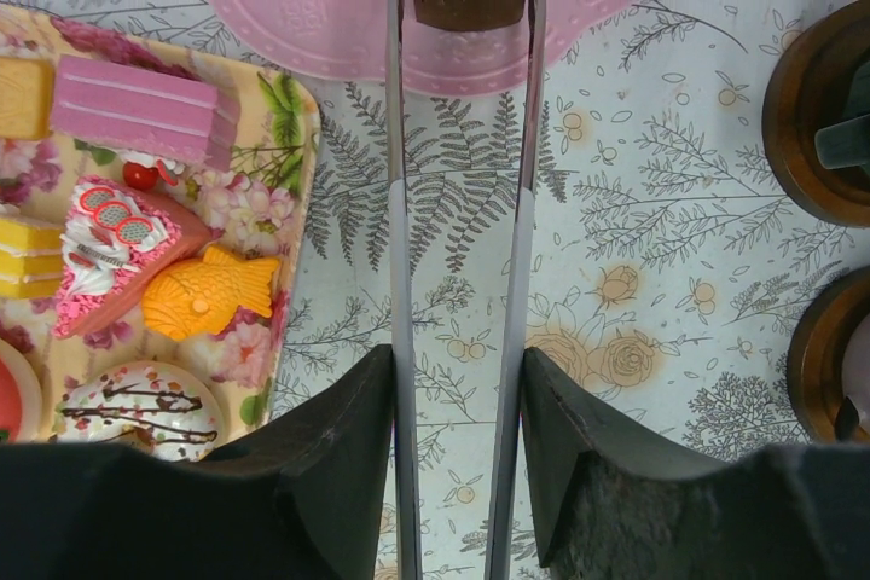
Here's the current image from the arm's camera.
To bring the yellow cake at pixel (x=1, y=247) to the floral tray at pixel (x=247, y=202), is the motion to the right or to the left in the image?
Answer: Right
After a forward step of 6 centimetres, would the gripper's fingertips sit short of the yellow cake at pixel (x=1, y=247)?
Answer: Yes
